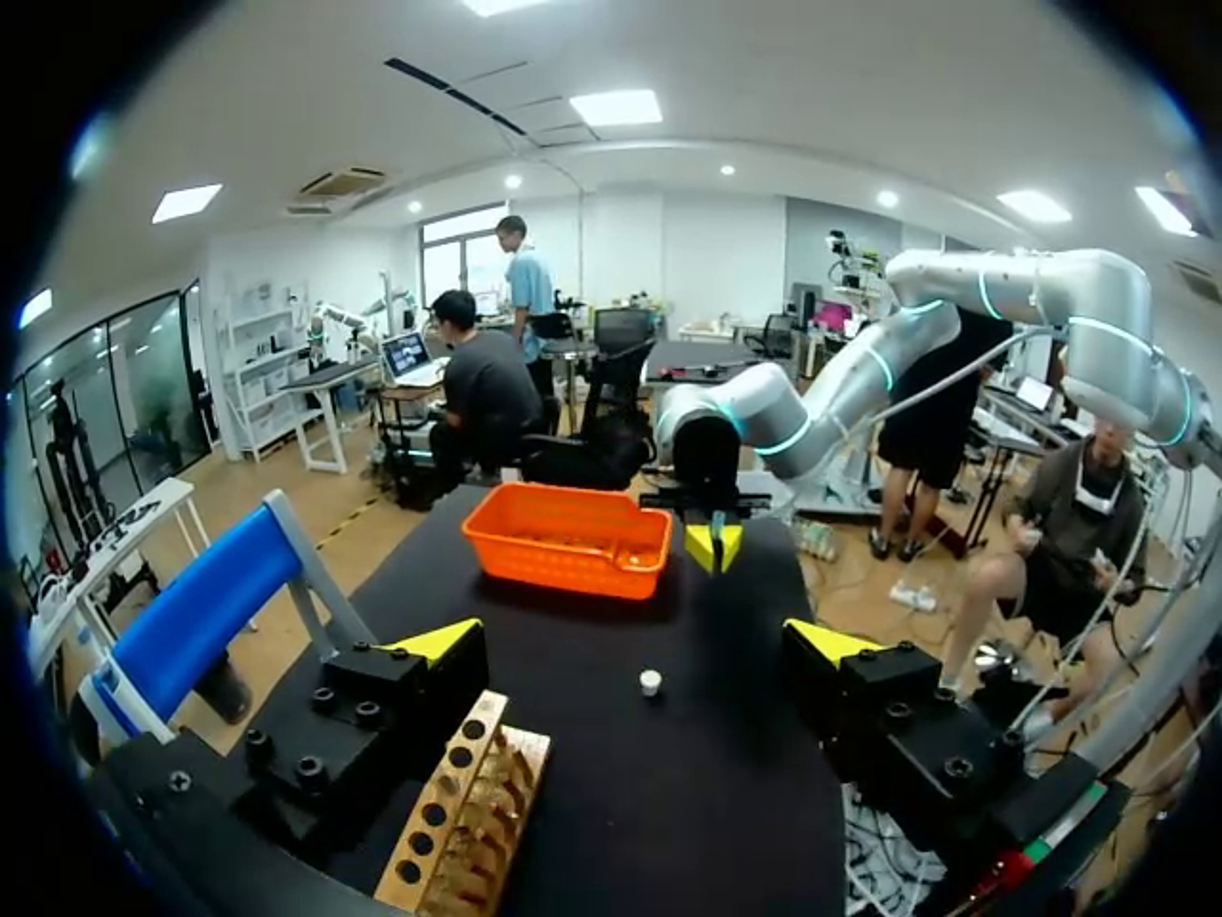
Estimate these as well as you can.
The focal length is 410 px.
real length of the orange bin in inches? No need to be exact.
The actual length of the orange bin is close to 13in.

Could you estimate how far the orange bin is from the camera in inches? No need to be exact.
The camera is separated from the orange bin by 26in.

